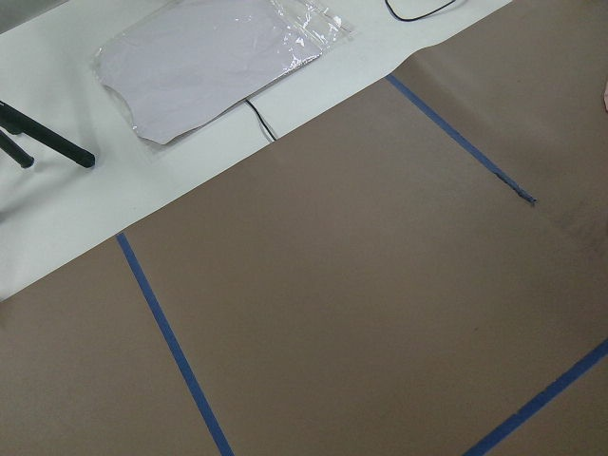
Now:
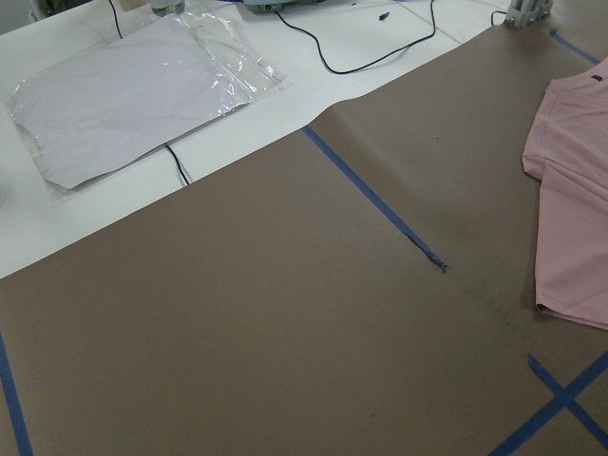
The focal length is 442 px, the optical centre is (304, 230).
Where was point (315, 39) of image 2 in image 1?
out of view
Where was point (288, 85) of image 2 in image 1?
[357, 34]
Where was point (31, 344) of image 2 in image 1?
[169, 276]
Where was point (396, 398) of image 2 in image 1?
[496, 315]
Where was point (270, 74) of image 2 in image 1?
[338, 25]
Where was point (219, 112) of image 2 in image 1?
[293, 65]
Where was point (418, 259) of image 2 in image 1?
[508, 195]
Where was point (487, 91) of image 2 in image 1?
[566, 32]
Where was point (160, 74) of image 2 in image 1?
[232, 30]
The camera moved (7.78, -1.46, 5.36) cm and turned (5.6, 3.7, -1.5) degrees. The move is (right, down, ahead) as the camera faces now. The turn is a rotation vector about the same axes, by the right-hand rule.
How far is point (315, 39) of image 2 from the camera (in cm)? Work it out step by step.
In image 1: out of view, so can't triangulate
Depth: about 84.5 cm
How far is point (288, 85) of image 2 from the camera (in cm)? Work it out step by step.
In image 1: (357, 34)
Lens distortion: small
Corrected for the turn = (357, 34) rotated by (-5.6, -3.7, 1.5) degrees = (331, 86)
Disparity in x = 331 - 288 = 43 px
Pixels from centre = 331 - 304 = 27 px
Depth = (focal length * move right - pixels from centre * move ahead) / disparity = (442 * 7.78 - 27 * 5.36) / 43 = (3438.76 - 144.72) / 43 = 3294.04 / 43 = 76.6 cm
